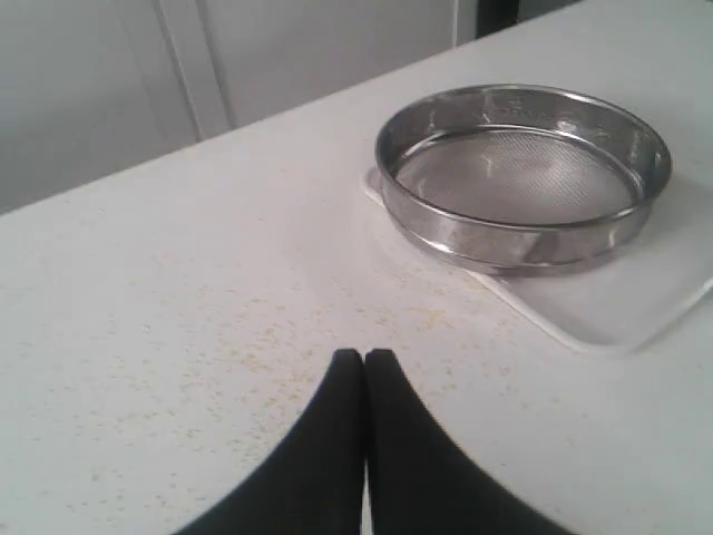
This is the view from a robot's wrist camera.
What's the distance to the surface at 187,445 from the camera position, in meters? around 0.304 meters
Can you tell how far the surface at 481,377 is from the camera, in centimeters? around 31.8 centimeters
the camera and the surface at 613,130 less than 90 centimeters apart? yes
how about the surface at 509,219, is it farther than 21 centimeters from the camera yes
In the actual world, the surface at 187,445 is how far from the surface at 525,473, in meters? around 0.179 meters
